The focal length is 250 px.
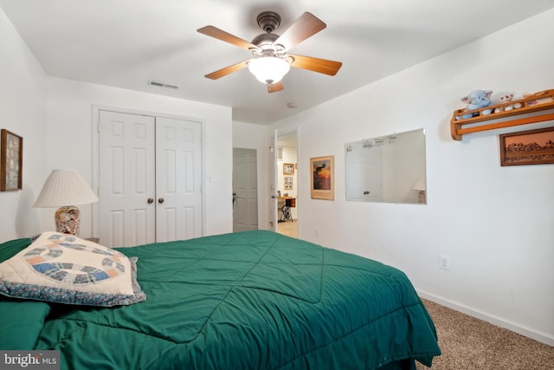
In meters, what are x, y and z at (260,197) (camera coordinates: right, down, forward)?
(-0.35, 0.25, 5.19)

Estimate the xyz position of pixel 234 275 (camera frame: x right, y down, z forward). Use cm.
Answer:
(-22, 47, 130)

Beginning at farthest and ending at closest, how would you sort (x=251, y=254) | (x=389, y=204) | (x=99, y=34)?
(x=389, y=204)
(x=99, y=34)
(x=251, y=254)

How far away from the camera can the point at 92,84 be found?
10.1ft

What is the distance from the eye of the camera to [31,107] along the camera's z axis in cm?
237

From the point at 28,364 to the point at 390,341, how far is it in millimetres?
1390

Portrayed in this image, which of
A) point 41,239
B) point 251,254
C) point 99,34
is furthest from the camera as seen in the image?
point 99,34

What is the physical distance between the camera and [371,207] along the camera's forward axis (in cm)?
312

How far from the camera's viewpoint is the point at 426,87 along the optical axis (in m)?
2.56

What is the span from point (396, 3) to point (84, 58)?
2.80m

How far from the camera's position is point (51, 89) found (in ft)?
9.41

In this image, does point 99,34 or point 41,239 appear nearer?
point 41,239

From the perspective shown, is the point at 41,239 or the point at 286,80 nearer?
the point at 41,239

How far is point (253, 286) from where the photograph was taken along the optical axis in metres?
1.17

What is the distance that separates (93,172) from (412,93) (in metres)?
3.78

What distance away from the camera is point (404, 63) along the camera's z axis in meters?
2.62

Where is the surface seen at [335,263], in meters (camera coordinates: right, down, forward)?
(0.34, 0.46, 1.47)

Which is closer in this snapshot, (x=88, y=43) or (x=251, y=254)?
(x=251, y=254)

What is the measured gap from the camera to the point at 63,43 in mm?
2230

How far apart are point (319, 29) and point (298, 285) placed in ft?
4.80

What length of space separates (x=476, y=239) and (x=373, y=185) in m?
1.18

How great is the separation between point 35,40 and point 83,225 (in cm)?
195

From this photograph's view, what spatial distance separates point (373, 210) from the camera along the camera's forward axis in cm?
309
